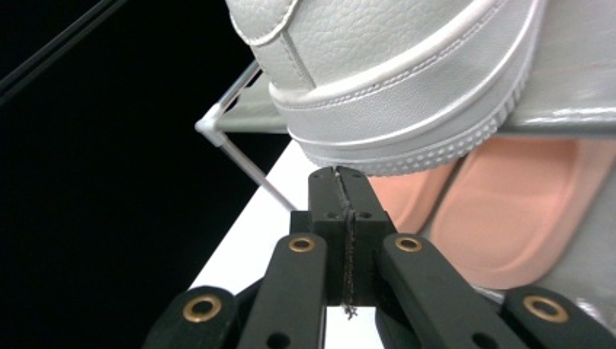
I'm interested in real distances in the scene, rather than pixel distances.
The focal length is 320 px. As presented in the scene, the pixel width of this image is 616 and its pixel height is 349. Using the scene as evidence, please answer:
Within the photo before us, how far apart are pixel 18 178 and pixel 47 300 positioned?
0.342 meters

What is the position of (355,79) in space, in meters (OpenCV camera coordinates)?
(0.017, -0.033, 0.110)

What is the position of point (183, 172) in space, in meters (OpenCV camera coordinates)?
(-0.409, -0.006, 1.046)

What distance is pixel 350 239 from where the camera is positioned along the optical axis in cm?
7.9

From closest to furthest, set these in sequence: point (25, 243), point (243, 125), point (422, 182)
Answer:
point (243, 125), point (422, 182), point (25, 243)

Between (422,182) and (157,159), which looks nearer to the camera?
(422,182)

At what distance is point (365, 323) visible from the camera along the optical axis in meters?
0.282

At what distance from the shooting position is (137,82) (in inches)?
36.53

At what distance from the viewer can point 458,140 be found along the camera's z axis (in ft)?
0.358

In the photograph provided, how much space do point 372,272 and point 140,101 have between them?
103.3 centimetres

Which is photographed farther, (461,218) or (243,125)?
(461,218)

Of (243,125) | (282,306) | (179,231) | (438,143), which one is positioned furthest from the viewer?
(179,231)

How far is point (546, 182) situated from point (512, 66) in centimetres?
18.6

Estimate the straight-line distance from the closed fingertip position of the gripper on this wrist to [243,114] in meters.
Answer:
0.150

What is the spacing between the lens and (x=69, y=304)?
2.918 ft

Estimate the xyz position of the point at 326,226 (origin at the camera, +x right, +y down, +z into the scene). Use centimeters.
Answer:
(0.5, 1.3, 7.9)

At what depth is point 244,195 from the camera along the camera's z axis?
3.901 ft

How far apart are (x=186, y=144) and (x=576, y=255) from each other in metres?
1.018

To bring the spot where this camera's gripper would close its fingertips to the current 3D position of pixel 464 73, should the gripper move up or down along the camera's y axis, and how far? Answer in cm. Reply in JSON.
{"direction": "up", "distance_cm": 3.8}

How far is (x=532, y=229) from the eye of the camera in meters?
0.222

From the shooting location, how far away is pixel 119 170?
0.931 metres

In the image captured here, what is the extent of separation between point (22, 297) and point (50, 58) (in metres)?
0.627

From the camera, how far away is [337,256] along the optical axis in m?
0.080

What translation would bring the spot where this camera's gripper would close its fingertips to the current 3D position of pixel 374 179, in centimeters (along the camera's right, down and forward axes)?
(6.2, -0.1, 22.5)

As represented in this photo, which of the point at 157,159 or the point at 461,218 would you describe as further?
the point at 157,159

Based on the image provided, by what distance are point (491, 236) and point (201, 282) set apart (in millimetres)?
387

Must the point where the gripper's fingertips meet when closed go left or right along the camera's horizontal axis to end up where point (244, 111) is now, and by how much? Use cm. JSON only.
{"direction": "left", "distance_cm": 5.7}
